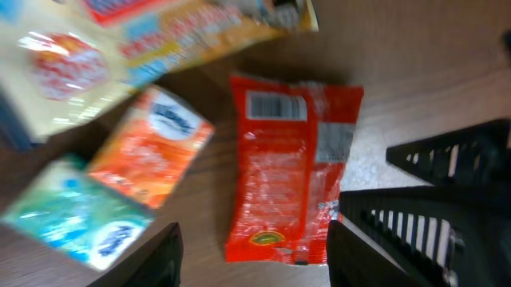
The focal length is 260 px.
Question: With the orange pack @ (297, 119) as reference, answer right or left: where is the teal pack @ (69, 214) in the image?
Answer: left

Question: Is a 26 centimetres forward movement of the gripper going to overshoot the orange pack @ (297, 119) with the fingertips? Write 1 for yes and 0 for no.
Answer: 1

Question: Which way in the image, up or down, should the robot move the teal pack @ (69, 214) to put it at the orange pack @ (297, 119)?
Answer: up

